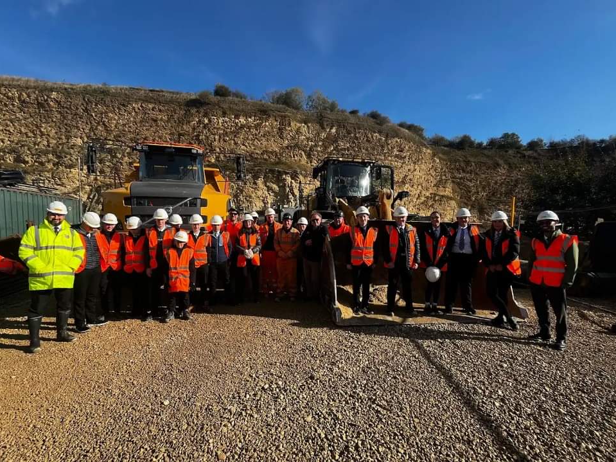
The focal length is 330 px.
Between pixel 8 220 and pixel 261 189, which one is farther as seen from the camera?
pixel 261 189

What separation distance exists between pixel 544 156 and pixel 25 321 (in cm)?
4367

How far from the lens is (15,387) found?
3.29 metres

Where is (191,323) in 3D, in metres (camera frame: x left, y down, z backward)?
(1.82, 1.44, -5.18)

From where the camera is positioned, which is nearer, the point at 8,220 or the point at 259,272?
the point at 259,272

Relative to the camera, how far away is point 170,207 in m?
7.15

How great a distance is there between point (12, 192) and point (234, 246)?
7257mm

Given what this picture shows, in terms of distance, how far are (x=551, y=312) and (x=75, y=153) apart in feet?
89.8

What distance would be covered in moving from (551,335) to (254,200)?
69.7ft

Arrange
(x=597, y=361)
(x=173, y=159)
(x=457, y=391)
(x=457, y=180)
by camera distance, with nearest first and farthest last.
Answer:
1. (x=457, y=391)
2. (x=597, y=361)
3. (x=173, y=159)
4. (x=457, y=180)

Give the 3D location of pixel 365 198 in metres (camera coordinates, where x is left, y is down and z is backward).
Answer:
(-1.59, -0.90, -9.12)

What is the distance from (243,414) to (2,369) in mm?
2935

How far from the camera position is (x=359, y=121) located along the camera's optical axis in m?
31.9

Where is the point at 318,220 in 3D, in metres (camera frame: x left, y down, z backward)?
(-0.19, -0.20, -6.07)

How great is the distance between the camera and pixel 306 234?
6.14 m

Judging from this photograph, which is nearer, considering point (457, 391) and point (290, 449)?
point (290, 449)

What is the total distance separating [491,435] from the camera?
262 centimetres

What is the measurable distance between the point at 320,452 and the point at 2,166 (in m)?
27.7

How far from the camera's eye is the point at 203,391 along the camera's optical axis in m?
3.19

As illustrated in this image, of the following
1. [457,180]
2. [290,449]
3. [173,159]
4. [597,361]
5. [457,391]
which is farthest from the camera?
[457,180]

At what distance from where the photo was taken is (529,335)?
4711mm

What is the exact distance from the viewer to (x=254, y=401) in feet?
9.97

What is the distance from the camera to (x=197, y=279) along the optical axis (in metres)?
5.96
